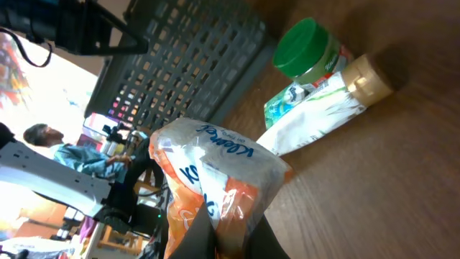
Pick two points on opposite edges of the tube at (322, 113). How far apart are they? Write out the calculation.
Physical size ≈ 5.0 cm
Edge pixels: (309, 93), (333, 129)
Size in pixels = √((333 − 309)² + (129 − 93)²) = 43 px
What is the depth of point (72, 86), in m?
2.318
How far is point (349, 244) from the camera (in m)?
0.205
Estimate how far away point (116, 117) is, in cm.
53.0
